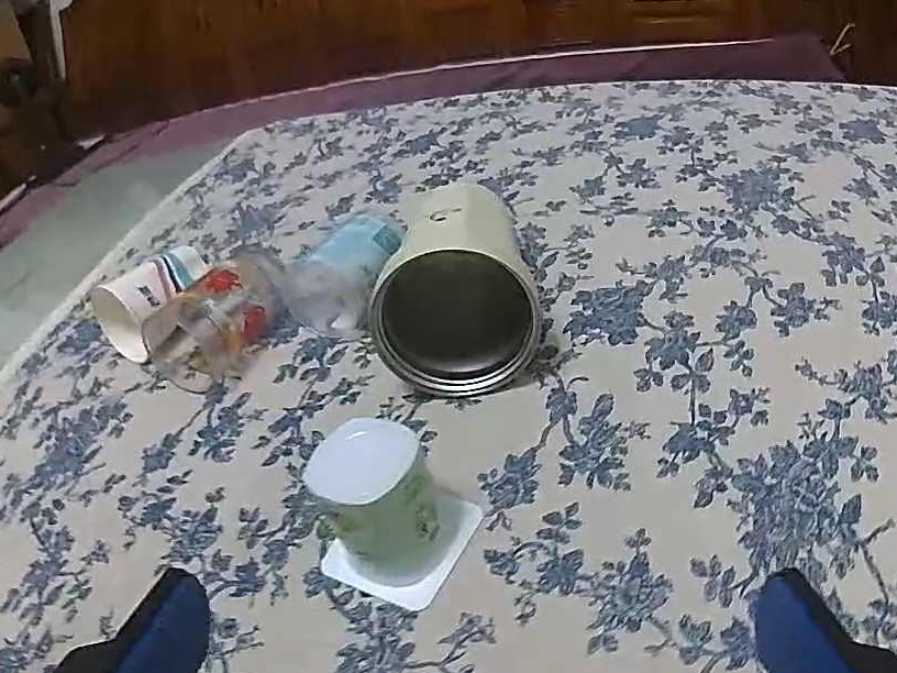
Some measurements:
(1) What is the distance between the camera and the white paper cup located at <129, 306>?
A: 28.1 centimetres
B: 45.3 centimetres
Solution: B
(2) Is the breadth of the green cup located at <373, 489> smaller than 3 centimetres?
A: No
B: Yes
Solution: A
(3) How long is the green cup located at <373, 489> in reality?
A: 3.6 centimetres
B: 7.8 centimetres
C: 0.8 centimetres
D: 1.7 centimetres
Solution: B
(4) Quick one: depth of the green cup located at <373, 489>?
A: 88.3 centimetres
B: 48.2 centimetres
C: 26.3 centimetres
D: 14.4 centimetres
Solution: C
